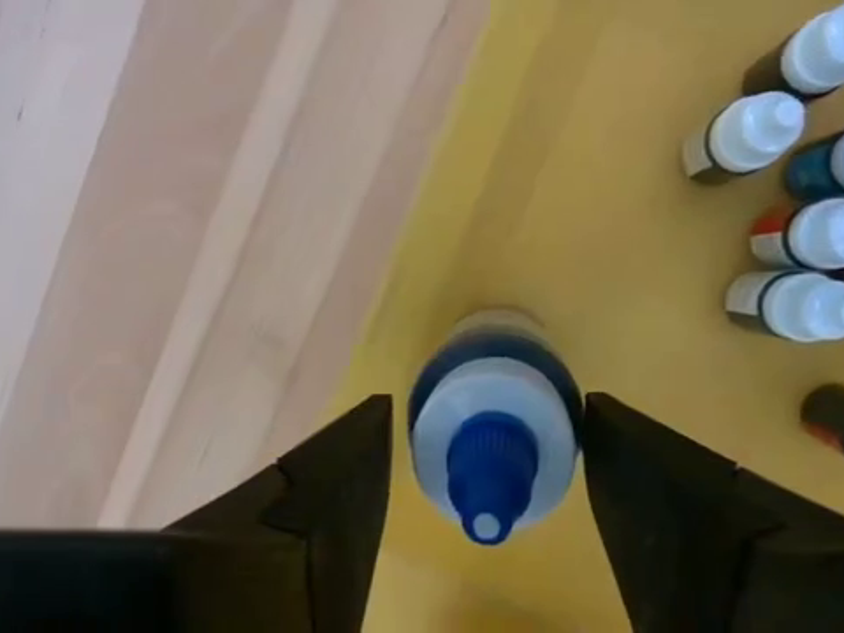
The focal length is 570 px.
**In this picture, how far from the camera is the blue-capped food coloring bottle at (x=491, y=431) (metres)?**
Around 0.083 metres.

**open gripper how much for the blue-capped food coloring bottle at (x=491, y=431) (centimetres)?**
Something like 3.4 centimetres.

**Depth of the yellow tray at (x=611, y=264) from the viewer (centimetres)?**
Somewhere near 18.6 centimetres.

